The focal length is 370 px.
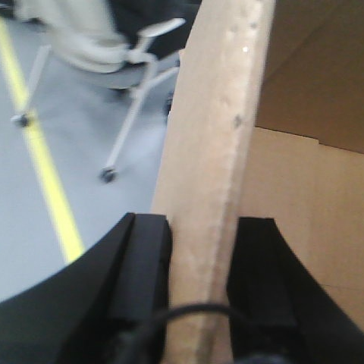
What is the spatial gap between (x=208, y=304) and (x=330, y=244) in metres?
0.284

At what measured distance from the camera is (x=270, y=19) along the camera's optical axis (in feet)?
0.319

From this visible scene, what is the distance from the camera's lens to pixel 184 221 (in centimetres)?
10.1

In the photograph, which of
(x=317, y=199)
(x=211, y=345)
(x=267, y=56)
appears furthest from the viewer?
(x=317, y=199)

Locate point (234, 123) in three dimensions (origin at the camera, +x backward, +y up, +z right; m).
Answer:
(-0.088, 0.014, 0.012)

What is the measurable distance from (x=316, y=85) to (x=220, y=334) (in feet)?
0.746

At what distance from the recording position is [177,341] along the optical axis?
80 mm

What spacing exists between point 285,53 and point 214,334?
0.654 ft

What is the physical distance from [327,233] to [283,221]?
44 millimetres

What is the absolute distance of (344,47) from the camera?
0.219m

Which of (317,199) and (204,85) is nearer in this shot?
(204,85)

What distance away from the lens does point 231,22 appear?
0.329 ft

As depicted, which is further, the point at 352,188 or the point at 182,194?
the point at 352,188

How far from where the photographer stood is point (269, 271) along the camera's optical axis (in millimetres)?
86

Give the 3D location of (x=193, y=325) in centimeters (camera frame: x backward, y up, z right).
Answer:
(-7.9, -3.0, 0.2)

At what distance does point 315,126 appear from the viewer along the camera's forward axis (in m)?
0.321

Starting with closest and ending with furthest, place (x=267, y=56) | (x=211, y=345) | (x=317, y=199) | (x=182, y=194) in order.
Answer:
(x=211, y=345), (x=182, y=194), (x=267, y=56), (x=317, y=199)

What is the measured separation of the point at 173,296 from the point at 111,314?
1.6cm

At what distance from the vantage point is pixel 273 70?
0.844 feet

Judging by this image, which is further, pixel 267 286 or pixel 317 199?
pixel 317 199

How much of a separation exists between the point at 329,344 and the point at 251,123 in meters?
0.048

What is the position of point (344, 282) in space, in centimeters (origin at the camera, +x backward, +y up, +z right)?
(-32.5, -8.7, 14.0)

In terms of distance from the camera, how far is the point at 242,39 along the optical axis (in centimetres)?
9.5
